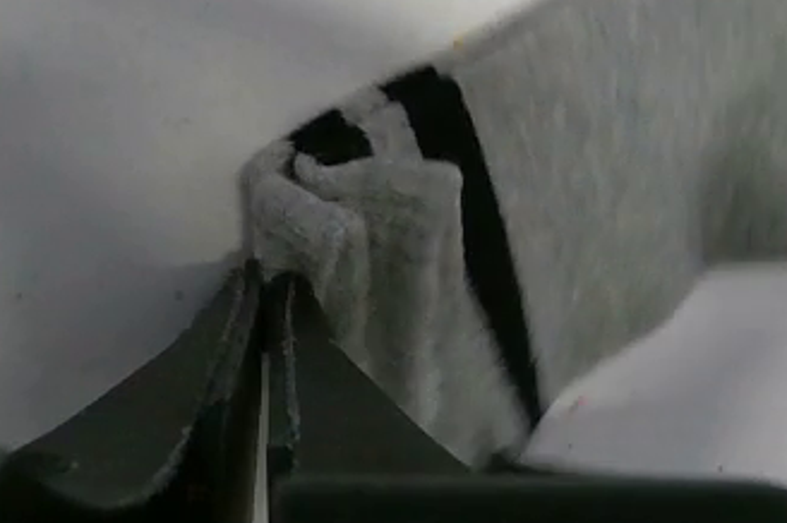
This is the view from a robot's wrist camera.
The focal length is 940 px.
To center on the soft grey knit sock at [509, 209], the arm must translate right.
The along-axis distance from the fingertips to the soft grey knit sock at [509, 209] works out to 28 mm.
